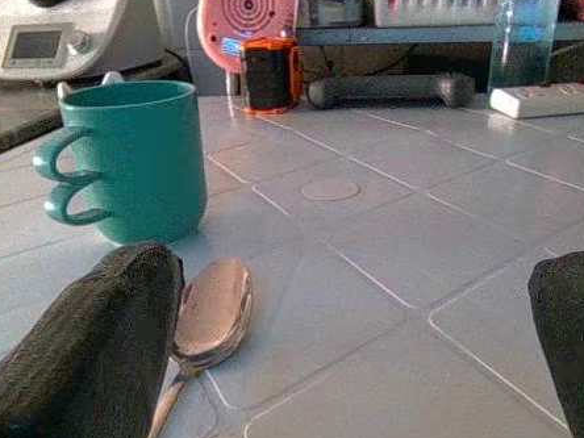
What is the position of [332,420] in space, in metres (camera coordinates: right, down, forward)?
(0.015, 0.077, 0.200)

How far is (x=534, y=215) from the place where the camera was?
1.177 ft

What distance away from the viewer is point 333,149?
514 mm

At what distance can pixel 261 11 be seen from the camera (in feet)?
2.279

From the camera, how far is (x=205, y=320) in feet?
0.787

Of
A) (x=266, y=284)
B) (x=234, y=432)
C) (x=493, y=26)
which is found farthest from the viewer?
(x=493, y=26)

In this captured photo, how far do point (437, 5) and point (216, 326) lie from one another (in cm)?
57.9

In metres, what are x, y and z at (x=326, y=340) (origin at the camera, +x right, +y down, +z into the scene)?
(0.016, 0.056, 0.245)

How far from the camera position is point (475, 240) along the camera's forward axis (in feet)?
1.083

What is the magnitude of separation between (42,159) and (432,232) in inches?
9.05

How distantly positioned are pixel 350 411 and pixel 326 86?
0.499 metres

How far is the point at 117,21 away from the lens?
34.01 inches

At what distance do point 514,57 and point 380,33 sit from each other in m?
0.173

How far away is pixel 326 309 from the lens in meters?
0.267

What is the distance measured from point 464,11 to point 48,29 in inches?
25.33

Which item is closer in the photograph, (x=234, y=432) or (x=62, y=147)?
(x=234, y=432)

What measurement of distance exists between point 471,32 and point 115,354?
705 mm

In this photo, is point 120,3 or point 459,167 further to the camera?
point 120,3

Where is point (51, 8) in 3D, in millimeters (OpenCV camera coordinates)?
(-388, -339, 891)

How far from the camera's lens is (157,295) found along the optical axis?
8.7 centimetres

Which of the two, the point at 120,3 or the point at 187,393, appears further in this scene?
the point at 120,3

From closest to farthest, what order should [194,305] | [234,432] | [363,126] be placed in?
[234,432], [194,305], [363,126]

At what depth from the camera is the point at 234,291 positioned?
25.3cm
